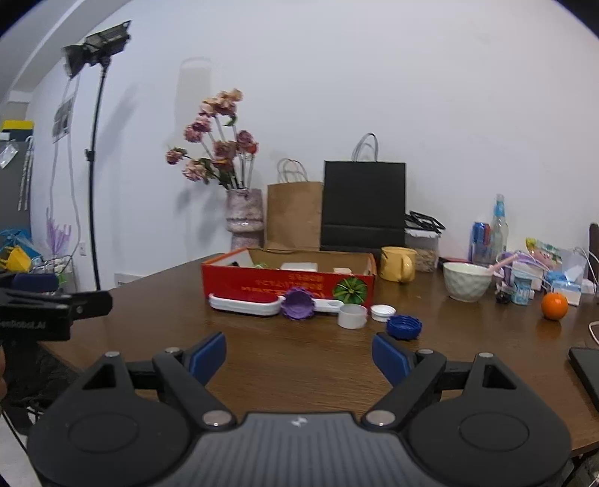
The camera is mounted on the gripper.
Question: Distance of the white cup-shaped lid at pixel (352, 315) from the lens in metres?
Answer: 0.416 metres.

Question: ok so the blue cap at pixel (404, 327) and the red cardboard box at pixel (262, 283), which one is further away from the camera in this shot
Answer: The red cardboard box is further.

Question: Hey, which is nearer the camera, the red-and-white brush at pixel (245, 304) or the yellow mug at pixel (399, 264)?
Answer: The red-and-white brush is closest.

